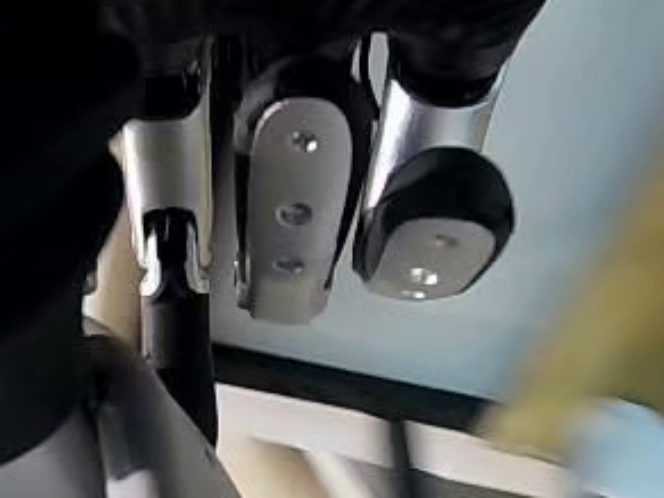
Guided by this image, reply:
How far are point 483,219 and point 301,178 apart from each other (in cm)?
2.9

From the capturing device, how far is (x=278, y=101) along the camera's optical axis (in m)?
0.09

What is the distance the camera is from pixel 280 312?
137 millimetres

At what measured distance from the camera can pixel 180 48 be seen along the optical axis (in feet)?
0.31

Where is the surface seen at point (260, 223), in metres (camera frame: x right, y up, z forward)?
(-0.012, 0.004, 0.115)

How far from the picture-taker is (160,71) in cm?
10.0

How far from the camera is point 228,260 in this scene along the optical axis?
152 mm

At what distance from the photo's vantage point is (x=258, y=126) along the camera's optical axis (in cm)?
9.8

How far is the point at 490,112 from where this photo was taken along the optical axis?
112 millimetres

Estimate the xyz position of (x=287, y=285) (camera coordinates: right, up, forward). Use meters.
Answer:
(-0.009, -0.007, 0.130)

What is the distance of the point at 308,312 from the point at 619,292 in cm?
37.0

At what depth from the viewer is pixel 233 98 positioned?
0.365 feet

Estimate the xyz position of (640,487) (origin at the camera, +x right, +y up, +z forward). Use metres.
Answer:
(0.167, -0.132, 0.399)

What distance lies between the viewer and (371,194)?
11.8 centimetres
